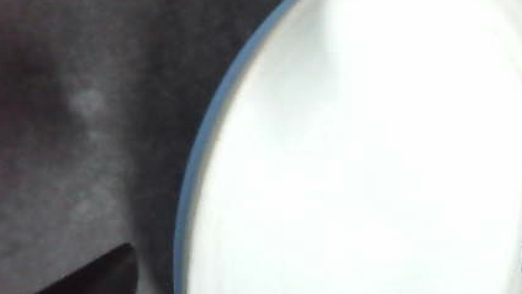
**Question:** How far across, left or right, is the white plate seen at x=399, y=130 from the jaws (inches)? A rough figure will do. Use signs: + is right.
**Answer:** 1

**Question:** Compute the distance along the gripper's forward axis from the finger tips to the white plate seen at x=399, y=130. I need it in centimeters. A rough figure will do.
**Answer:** 10

